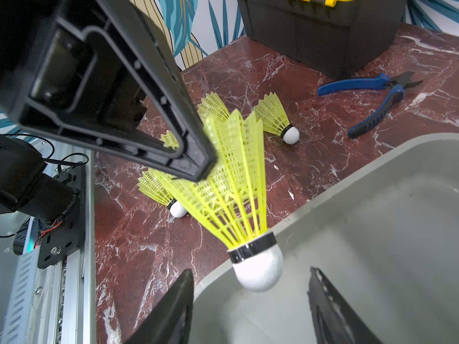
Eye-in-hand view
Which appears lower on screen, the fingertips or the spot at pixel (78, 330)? the spot at pixel (78, 330)
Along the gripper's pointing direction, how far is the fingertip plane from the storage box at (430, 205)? about 11.9 cm
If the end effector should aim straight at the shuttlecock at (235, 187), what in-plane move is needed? left by 0.8 cm, then up by 3.5 cm
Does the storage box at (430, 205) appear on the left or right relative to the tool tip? right
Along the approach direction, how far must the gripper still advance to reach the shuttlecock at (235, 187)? about 2.0 cm
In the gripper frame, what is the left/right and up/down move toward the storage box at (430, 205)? right by 20.1 cm, then down by 4.8 cm
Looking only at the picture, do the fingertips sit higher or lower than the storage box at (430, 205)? lower
